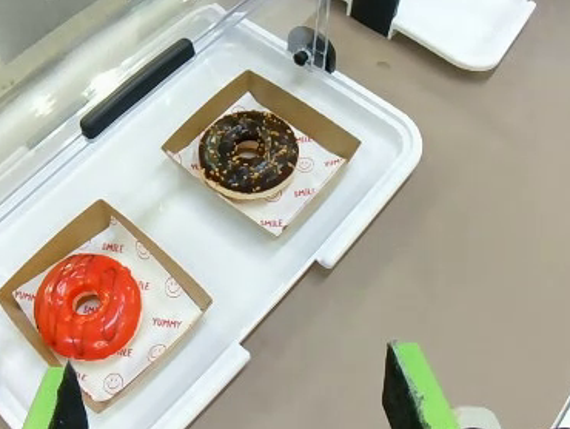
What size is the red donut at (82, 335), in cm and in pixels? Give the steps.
Actual size ≈ 8.8 cm
Edge pixels: (87, 255), (87, 360)
Size in pixels = 360 − 255 = 105 px
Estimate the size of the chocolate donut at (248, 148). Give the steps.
Actual size ≈ 9.0 cm
Edge pixels: (199, 155), (298, 155)
Size in pixels = 298 − 199 = 99 px
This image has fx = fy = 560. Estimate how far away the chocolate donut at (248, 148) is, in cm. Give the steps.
Depth = focal length × actual size ÷ size in pixels = 560 × 9.0 ÷ 99 = 50.9 cm
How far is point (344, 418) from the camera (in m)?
0.423
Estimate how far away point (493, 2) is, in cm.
64.2
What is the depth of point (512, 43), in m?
0.614
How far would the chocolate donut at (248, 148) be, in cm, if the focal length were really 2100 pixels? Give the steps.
Depth = focal length × actual size ÷ size in pixels = 2100 × 9.0 ÷ 99 = 190.9 cm
